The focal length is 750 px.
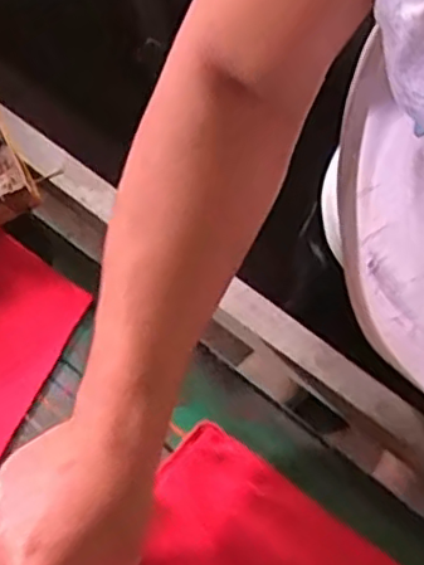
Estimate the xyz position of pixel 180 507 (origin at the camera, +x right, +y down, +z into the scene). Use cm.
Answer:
(-2.3, 15.7, 53.9)

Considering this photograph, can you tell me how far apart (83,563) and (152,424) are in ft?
0.30

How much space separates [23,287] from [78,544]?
8.68 inches

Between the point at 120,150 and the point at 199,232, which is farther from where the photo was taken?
the point at 120,150

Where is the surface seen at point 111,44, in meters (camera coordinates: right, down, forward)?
(-0.273, -0.646, 1.984)

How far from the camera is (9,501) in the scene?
462 mm

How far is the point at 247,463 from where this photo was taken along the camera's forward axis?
54.8 cm

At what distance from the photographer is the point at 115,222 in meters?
0.47

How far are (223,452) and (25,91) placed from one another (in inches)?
63.06

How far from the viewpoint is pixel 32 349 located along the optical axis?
577 millimetres

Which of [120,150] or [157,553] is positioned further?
[120,150]

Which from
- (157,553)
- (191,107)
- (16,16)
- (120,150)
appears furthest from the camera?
(120,150)

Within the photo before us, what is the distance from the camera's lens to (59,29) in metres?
1.85

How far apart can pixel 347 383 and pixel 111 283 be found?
0.22m

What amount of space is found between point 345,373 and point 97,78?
1.62 metres

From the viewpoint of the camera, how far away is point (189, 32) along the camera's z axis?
16.90 inches

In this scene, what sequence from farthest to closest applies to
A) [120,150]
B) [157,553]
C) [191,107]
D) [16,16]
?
[120,150]
[16,16]
[157,553]
[191,107]

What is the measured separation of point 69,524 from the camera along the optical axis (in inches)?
17.51

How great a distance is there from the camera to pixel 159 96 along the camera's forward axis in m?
0.45

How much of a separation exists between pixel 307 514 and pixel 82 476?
0.569 ft

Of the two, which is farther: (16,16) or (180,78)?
(16,16)

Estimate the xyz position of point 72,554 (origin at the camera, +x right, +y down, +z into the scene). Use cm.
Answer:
(-8.2, 15.8, 44.9)

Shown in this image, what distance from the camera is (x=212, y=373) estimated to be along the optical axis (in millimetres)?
576
